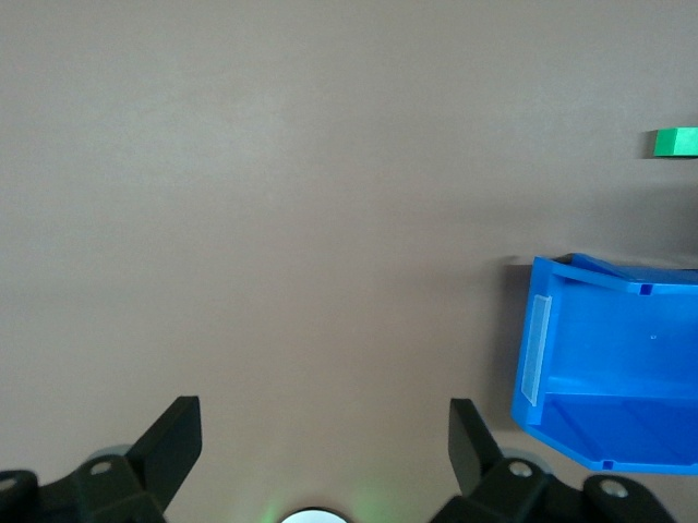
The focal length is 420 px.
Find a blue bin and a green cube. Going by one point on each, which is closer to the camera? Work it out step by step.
Blue bin: at (606, 389), depth: about 63.5 cm
Green cube: at (677, 141), depth: about 52.1 cm
Compare the depths: 52.1 < 63.5
Answer: green cube
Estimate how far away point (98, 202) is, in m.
0.593
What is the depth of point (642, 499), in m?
0.093
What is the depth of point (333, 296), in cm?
61.4
